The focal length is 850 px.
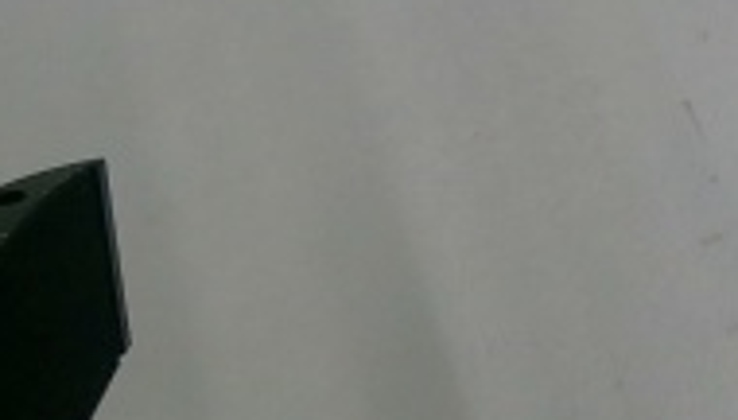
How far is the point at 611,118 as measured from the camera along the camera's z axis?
268mm

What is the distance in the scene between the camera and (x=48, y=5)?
284mm

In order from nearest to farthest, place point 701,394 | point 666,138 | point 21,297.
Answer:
1. point 21,297
2. point 701,394
3. point 666,138

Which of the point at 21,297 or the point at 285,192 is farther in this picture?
the point at 285,192

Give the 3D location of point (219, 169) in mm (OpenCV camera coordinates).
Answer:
(-46, -13, 266)

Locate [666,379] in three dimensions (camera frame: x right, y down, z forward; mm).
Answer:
(86, 49, 244)

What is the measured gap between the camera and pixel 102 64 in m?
0.277

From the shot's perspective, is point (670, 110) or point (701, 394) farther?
point (670, 110)

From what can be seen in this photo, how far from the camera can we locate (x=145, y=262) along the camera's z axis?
0.258m

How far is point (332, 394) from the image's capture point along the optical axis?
245 millimetres

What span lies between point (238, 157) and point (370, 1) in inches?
2.73

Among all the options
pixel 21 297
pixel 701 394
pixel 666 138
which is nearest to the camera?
pixel 21 297

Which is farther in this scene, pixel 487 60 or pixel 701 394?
pixel 487 60

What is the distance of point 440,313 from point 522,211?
0.040 metres

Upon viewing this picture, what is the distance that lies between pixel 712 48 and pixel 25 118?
8.88 inches

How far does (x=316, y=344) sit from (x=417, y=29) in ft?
0.353

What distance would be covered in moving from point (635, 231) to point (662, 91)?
0.163ft

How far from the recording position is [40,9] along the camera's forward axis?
28.4 cm

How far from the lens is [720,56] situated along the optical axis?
10.76 inches

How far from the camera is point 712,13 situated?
10.96 inches

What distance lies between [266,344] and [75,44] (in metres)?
0.118

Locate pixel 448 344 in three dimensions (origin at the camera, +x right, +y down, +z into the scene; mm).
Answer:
(23, 38, 248)

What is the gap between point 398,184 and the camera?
263 mm
